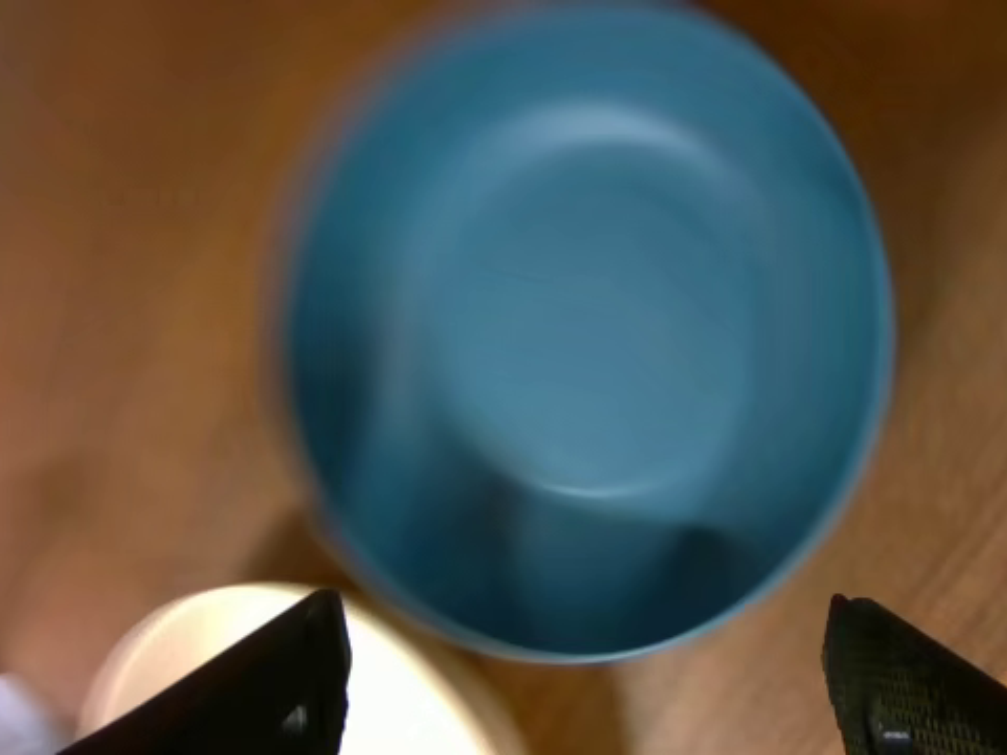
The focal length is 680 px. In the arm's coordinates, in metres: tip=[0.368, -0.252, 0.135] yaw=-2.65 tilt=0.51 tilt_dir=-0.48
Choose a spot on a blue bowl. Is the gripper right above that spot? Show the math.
Blue bowl: pixel (590, 334)
Spot straight below the gripper: (727, 475)
Offset right in the picture ≈ -0.049 m
Offset up in the picture ≈ 0.047 m
Picture right, in the arm's axes = (cos(yaw), sin(yaw)) = (cos(-2.65), sin(-2.65)) = (-0.882, -0.472)
Picture up, in the arm's axes = (-sin(yaw), cos(yaw)) = (0.472, -0.882)
Move = offset right · picture right + offset up · picture up = -0.049 · (-0.882, -0.472) + 0.047 · (0.472, -0.882) = (0.065, -0.018) m
Target = tip + move = (0.368, -0.252) + (0.065, -0.018) = (0.433, -0.270) m
Distance to move = √(0.065² + (-0.018)²) = 0.067 m
Lined up (within 0.02 m)? 0.067 ≥ 0.02, so no
